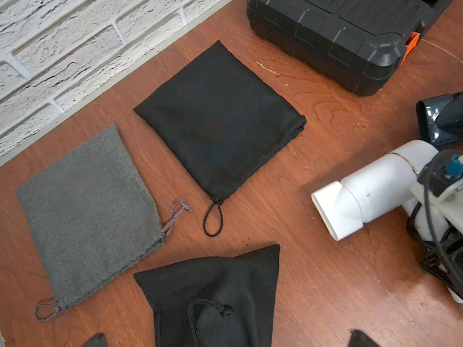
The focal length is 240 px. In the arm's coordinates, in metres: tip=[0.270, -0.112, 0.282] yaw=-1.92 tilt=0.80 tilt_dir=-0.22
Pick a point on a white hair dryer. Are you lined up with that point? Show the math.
White hair dryer: at (373, 188)
Going straight down, the gripper lands at: (253, 303)
Offset right in the image ≈ 0.161 m
Offset up in the image ≈ 0.133 m
Image right, in the arm's axes = (cos(yaw), sin(yaw)) = (cos(-1.92), sin(-1.92)) = (-0.342, -0.940)
Image up, in the arm's axes = (-sin(yaw), cos(yaw)) = (0.940, -0.342)
Move = offset right × image right + offset up × image up = 0.161 × (-0.342, -0.940) + 0.133 × (0.940, -0.342) = (0.070, -0.197) m
Goal = tip + move = (0.270, -0.112) + (0.070, -0.197) = (0.340, -0.309) m
Length of the move = √(0.070² + (-0.197)²) = 0.209 m
Lined up (within 0.02 m)? 0.209 ≥ 0.02, so no
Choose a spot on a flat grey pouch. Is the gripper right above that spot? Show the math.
Flat grey pouch: at (91, 215)
Going straight down, the gripper lands at: (253, 303)
Offset right in the image ≈ -0.266 m
Offset up in the image ≈ 0.128 m
Image right, in the arm's axes = (cos(yaw), sin(yaw)) = (cos(-1.92), sin(-1.92)) = (-0.342, -0.940)
Image up, in the arm's axes = (-sin(yaw), cos(yaw)) = (0.940, -0.342)
Move = offset right × image right + offset up × image up = -0.266 × (-0.342, -0.940) + 0.128 × (0.940, -0.342) = (0.211, 0.206) m
Goal = tip + move = (0.270, -0.112) + (0.211, 0.206) = (0.481, 0.094) m
Length of the move = √(0.211² + 0.206²) = 0.295 m
Lined up (within 0.02 m)? 0.295 ≥ 0.02, so no
